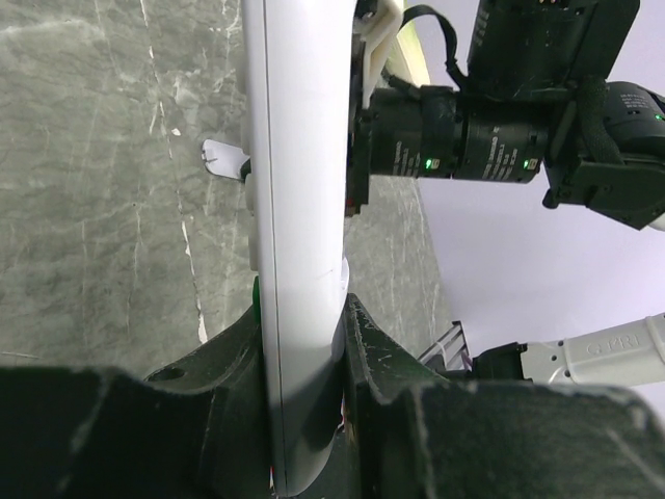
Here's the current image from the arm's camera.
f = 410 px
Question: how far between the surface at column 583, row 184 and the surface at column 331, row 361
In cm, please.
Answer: 21.0

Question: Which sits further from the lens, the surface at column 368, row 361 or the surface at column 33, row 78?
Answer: surface at column 33, row 78

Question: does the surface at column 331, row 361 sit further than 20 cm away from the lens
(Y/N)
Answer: N

